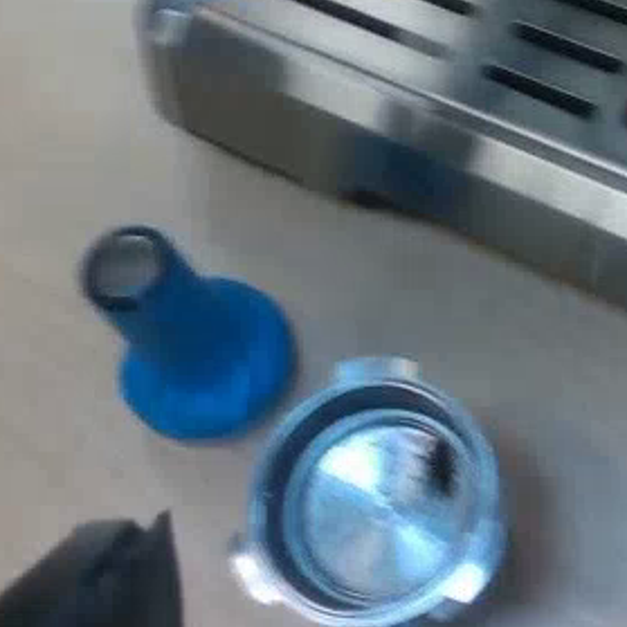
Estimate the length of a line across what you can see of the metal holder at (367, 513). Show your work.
True size ≈ 5.7 cm
Opposite edges: (239, 539), (478, 604)
Size in pixels = √((478 - 239)² + (604 - 539)²) = 248 px
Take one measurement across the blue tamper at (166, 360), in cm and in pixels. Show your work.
True size ≈ 4.7 cm
Opposite edges: (134, 415), (215, 277)
Size in pixels = √((215 - 134)² + (415 - 277)²) = 160 px
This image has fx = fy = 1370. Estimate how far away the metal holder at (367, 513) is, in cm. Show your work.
Distance = focal length · true size / size in pixels = 1370 · 5.7 / 248 = 31.5 cm
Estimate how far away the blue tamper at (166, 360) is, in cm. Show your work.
Distance = focal length · true size / size in pixels = 1370 · 4.7 / 160 = 40.2 cm
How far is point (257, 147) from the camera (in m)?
0.418
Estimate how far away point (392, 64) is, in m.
0.386
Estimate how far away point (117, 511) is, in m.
0.399
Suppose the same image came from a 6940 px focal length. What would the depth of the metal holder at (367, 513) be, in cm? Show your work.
Distance = focal length · true size / size in pixels = 6940 · 5.7 / 248 = 159.5 cm
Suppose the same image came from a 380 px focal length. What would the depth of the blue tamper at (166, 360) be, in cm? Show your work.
Distance = focal length · true size / size in pixels = 380 · 4.7 / 160 = 11.2 cm
